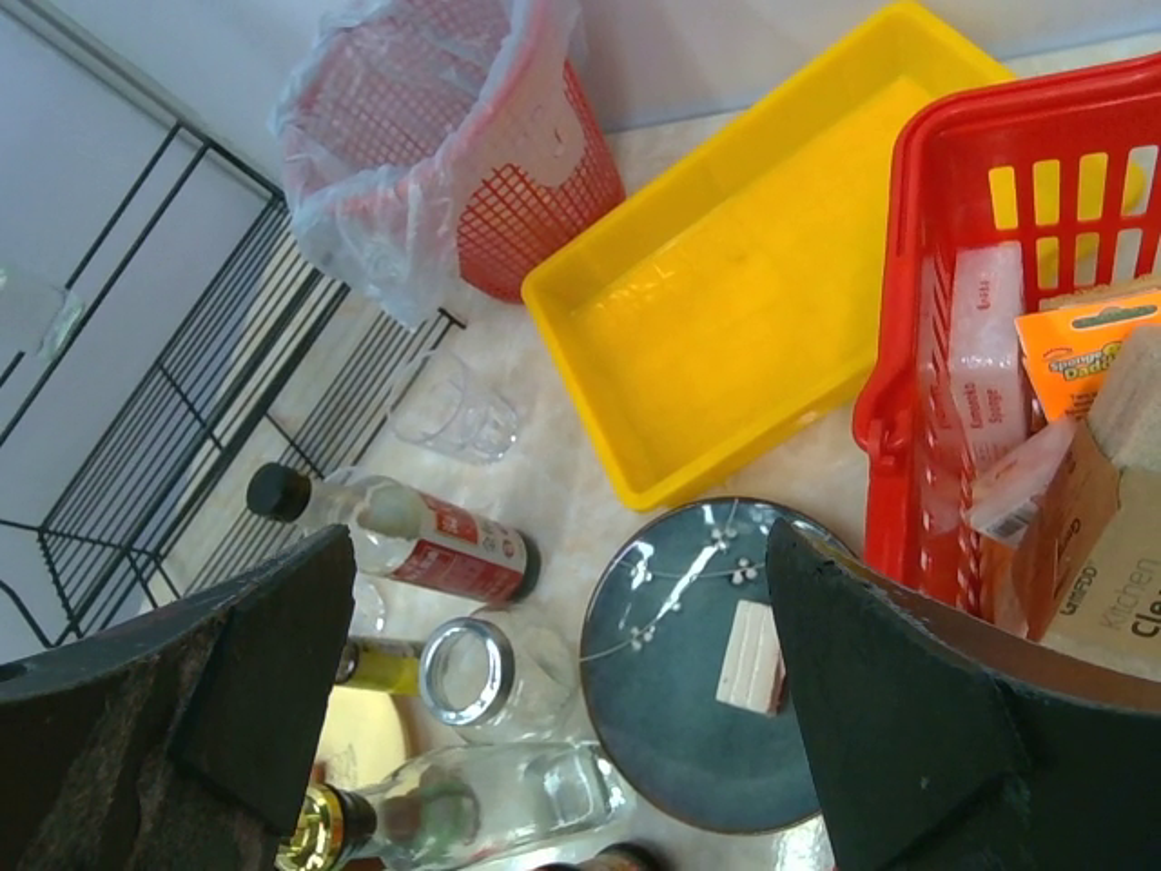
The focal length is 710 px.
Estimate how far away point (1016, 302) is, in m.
0.316
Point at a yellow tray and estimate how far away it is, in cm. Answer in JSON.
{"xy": [708, 322], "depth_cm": 58.6}
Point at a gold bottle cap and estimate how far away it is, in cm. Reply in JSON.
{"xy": [312, 835], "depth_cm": 28.2}
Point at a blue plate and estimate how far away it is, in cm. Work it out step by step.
Position in the image: (719, 766)
Edge pixels: (688, 823), (724, 500)
Size in pixels = sqrt((724 - 688)^2 + (823 - 500)^2) = 325 px
Physical size: about 21.0 cm
Depth = focal length * physical size / size in pixels = 710 * 21.0 / 325 = 45.9 cm
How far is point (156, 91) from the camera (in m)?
0.837
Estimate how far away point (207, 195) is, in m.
0.929
